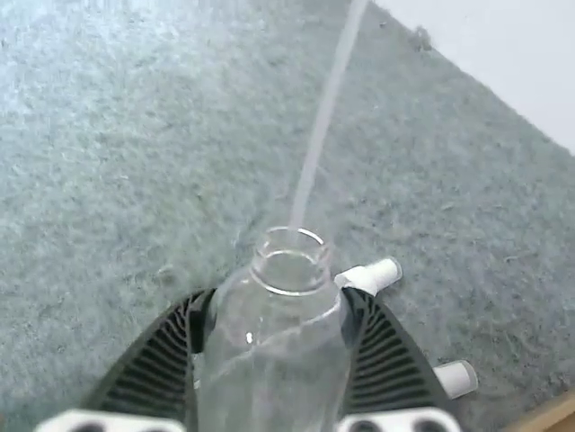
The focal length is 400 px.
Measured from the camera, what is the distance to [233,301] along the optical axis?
0.404 ft

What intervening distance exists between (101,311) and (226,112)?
0.560 ft

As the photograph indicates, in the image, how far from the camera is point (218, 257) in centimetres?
24.7

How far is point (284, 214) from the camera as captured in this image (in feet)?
0.89

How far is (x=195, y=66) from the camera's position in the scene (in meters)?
0.34

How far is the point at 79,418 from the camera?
7.1 cm

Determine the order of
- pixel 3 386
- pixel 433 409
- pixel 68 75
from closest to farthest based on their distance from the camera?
pixel 433 409 < pixel 3 386 < pixel 68 75

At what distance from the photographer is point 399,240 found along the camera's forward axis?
27.8cm

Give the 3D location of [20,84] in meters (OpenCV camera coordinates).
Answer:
(-0.200, -0.096, 0.295)

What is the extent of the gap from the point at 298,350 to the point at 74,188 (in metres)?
0.20

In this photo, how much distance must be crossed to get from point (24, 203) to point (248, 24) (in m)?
0.25

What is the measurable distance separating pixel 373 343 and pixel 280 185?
0.640 feet

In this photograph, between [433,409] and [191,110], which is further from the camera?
[191,110]

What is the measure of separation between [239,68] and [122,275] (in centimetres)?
20.0

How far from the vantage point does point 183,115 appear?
304mm

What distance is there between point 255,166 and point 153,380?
21.6 centimetres

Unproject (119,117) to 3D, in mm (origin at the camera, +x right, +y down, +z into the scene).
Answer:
(-126, -71, 292)

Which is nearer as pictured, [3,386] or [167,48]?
[3,386]

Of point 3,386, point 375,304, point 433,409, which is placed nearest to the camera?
point 433,409

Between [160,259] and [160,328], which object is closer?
[160,328]

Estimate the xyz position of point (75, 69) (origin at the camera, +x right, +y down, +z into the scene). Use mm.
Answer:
(-168, -112, 311)

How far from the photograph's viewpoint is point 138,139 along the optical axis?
0.29 m

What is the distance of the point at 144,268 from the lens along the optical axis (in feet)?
0.77
